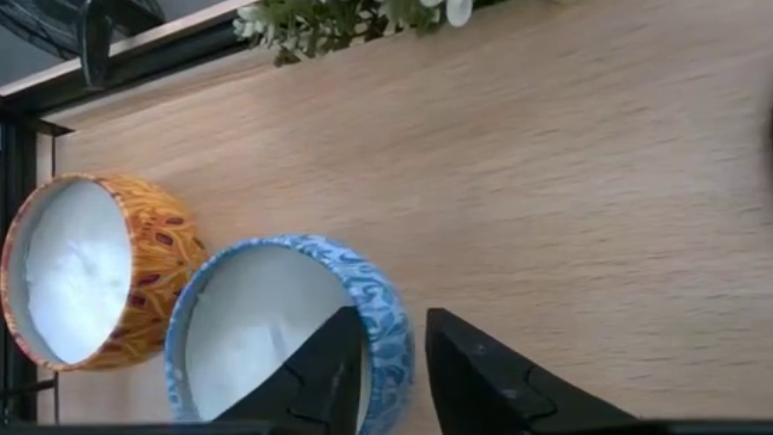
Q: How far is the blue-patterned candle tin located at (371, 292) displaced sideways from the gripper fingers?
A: Left: 0.3 in
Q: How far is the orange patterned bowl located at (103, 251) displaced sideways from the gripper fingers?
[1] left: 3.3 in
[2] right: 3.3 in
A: [1]
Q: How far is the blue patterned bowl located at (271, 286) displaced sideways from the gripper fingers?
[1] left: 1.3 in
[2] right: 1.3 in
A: [1]
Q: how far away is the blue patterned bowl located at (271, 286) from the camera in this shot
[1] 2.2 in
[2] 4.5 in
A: [2]
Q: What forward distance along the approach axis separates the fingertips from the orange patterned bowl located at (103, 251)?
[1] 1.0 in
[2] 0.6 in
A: [1]
